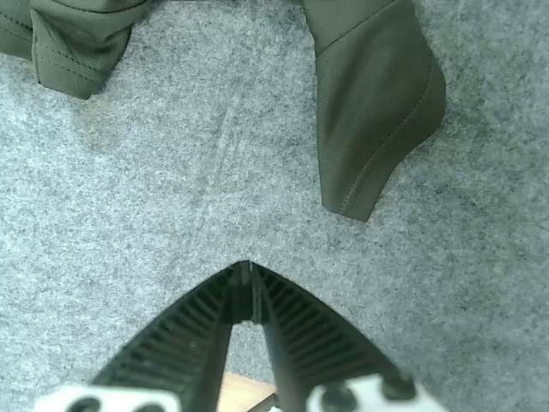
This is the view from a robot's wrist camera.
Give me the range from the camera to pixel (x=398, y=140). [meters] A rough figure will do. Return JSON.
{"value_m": 0.21}
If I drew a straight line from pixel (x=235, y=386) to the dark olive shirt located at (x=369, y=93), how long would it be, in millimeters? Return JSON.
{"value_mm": 198}
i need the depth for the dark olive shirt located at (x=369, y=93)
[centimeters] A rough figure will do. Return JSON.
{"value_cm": 19}
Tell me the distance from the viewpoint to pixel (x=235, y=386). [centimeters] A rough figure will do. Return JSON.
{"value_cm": 25}
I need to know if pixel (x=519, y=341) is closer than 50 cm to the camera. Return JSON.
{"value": true}
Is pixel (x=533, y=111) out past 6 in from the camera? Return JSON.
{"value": true}
